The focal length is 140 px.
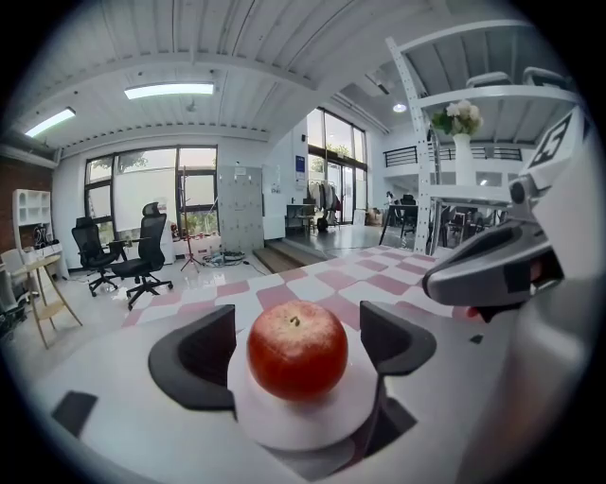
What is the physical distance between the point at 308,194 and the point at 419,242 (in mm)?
4060

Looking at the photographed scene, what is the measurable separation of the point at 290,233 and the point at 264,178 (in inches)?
61.99

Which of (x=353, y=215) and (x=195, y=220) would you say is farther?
(x=353, y=215)

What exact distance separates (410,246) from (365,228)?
262.3 centimetres

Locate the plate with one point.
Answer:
(304, 420)

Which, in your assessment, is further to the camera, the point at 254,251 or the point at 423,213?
the point at 254,251

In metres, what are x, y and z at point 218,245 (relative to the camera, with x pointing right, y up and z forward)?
(-1.789, -0.132, 2.800)

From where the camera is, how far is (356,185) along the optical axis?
5924 millimetres

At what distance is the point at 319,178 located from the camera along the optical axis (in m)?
4.728

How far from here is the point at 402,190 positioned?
7.590 metres

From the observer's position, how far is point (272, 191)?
3.308 m

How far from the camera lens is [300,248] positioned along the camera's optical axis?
9.162 feet

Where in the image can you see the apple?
[297,350]

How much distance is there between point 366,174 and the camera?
247.13 inches

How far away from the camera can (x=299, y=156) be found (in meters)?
3.982

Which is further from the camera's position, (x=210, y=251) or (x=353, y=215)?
(x=353, y=215)

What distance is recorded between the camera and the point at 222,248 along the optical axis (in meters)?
2.771

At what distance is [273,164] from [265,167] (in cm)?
51.9

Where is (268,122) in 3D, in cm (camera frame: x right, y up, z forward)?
(-79.7, 279.5, 279.6)
